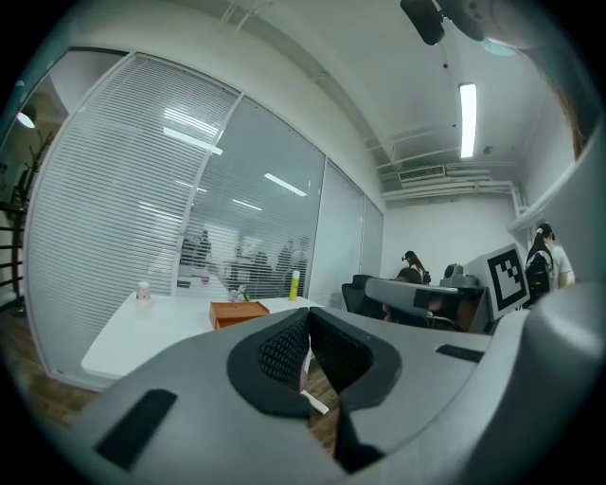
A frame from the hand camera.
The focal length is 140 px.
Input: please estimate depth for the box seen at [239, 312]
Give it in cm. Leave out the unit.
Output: 54.5
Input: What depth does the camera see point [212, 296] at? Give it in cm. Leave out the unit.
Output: 76.3
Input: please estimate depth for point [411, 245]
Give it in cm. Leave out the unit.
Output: 257.1
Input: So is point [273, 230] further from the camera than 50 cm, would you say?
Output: Yes.
